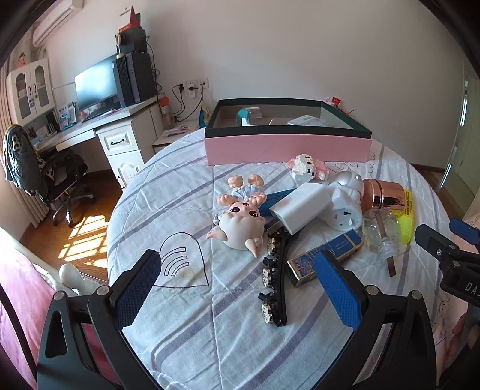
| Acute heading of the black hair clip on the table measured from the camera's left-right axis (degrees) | 75° |
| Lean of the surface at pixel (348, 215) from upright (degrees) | 7° |
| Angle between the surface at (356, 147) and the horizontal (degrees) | 89° |
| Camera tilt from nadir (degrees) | 51° |
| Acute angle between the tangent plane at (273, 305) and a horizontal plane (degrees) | 19° |
